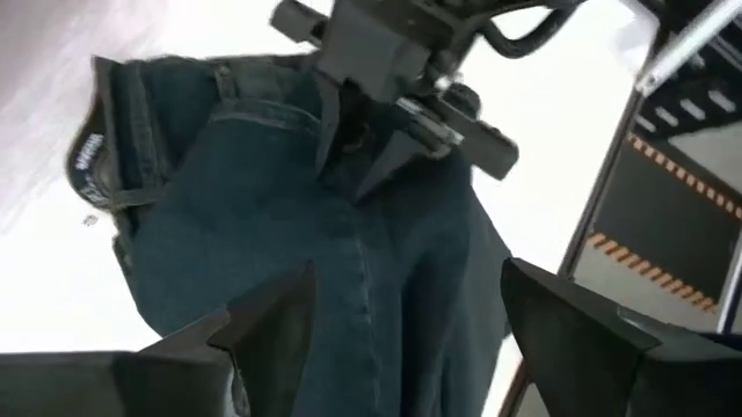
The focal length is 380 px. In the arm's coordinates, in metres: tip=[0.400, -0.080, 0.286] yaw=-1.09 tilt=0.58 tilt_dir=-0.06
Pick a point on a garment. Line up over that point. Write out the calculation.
Garment: at (215, 195)
Where the gripper would land: (295, 268)
Error right in the picture: about -0.072 m
Error up in the picture: about 0.057 m
Picture right, in the arm's axes = (cos(yaw), sin(yaw)) = (cos(-1.09), sin(-1.09)) = (0.462, -0.887)
Picture up, in the arm's axes = (-sin(yaw), cos(yaw)) = (0.887, 0.462)
Move = error right * picture right + error up * picture up = -0.072 * (0.462, -0.887) + 0.057 * (0.887, 0.462) = (0.017, 0.090) m
Goal = tip + move = (0.400, -0.080) + (0.017, 0.090) = (0.417, 0.010) m
Length of the move = sqrt(0.017^2 + 0.090^2) = 0.092 m
Lined up before moving (within 0.02 m)? 0.092 >= 0.02, so no
